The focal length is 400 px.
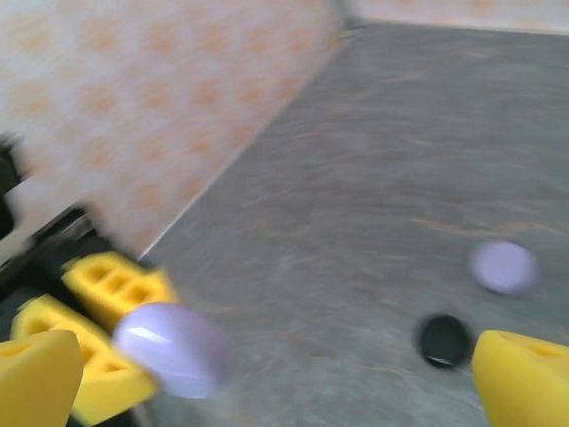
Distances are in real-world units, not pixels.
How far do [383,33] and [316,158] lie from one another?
29.0 cm

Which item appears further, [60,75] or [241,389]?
[60,75]

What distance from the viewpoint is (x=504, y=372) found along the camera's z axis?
0.084 meters

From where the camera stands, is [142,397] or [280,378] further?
[280,378]

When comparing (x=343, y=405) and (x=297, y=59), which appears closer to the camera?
(x=343, y=405)

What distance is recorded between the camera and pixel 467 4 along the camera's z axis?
0.596 m

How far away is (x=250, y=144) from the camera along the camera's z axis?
2.368ft

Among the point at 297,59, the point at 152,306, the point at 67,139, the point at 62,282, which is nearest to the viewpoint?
the point at 152,306

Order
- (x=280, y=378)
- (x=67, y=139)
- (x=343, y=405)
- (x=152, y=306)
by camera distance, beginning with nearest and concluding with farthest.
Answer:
(x=152, y=306), (x=343, y=405), (x=280, y=378), (x=67, y=139)

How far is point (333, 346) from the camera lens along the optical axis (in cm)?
42.8

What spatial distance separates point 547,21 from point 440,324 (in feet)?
1.466

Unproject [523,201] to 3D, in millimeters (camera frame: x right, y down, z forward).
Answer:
(247, -13, 410)

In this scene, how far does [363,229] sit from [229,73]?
42.3 centimetres

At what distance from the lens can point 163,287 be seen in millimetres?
184

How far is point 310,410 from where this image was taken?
40.3 cm

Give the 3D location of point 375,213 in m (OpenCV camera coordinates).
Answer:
(0.113, 0.000, 0.496)

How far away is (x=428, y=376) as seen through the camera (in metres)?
0.367

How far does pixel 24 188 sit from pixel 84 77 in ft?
0.657

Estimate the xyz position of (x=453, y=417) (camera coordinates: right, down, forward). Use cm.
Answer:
(14.3, 17.2, 34.0)

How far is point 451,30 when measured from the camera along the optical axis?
616 mm

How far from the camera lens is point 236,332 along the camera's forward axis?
0.503 m

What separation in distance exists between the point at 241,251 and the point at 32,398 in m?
0.502

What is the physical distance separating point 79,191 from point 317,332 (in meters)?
0.477
